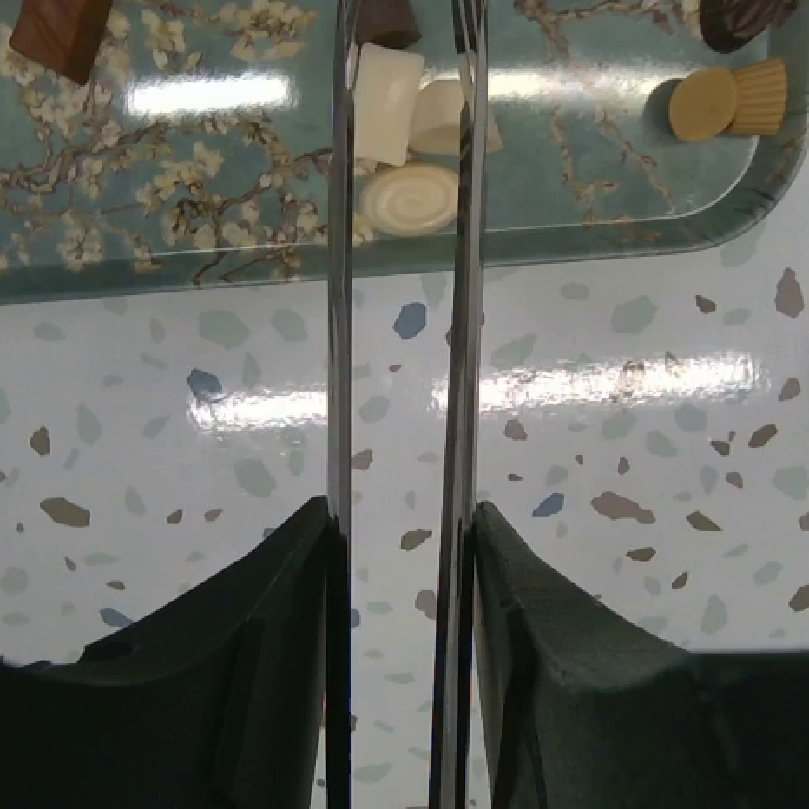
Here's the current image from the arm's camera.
For someone standing behind the camera and looking the same way, is the tray located at (x=25, y=184) to their left or right? left
If you stood in front of the camera facing into its lens, which hand would be on the side of the tray located at (x=25, y=184): right or left? right
